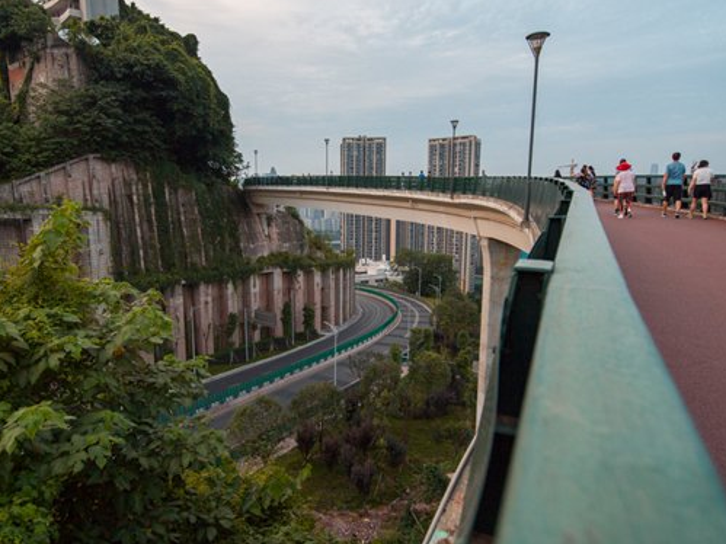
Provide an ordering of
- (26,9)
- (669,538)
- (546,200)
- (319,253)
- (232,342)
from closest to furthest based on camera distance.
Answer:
(669,538), (546,200), (26,9), (232,342), (319,253)

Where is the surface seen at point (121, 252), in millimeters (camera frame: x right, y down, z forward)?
(-14530, -1169, 30434)

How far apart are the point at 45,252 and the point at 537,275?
18.3 ft

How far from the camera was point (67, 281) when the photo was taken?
596cm

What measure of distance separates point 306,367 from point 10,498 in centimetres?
3336

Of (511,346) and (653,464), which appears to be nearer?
(653,464)

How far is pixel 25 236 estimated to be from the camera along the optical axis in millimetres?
22835

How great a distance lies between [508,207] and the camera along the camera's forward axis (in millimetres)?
14685

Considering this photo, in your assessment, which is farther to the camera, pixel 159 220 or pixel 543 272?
pixel 159 220

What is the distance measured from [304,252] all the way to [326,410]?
23.7 metres

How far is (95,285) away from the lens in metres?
6.25

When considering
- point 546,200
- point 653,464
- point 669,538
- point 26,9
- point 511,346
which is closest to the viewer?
point 669,538

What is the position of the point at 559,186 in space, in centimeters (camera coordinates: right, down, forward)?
(300, -130, 834)

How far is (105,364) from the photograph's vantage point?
5.30m

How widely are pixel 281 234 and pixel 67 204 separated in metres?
39.0

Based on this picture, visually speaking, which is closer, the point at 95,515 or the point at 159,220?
the point at 95,515

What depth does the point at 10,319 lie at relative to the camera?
502 cm

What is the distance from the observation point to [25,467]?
449 cm

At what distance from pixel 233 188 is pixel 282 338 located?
12.6 m

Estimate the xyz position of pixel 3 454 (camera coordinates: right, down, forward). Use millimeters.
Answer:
(-3120, 1585, 4292)

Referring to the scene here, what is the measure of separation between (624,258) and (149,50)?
3195cm

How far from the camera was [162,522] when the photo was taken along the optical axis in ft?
17.9

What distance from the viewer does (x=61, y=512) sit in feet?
17.3
